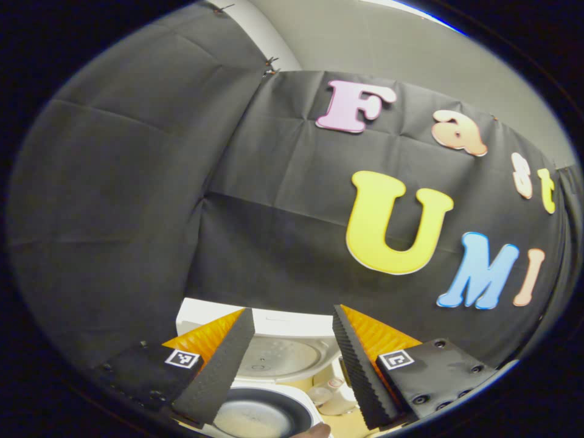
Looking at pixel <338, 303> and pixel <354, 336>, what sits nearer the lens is pixel <354, 336>.
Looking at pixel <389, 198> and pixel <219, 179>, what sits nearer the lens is pixel <389, 198>.
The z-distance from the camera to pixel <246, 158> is 74.2 cm.
